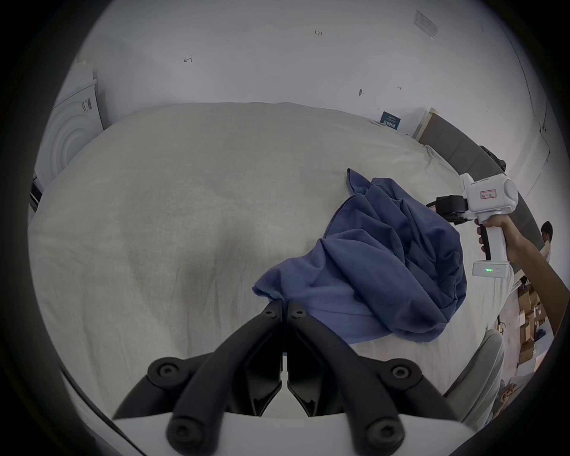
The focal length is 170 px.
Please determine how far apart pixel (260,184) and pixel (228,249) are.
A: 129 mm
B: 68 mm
A
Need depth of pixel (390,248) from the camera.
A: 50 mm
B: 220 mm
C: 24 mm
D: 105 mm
B
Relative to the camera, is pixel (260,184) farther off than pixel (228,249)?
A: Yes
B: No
A
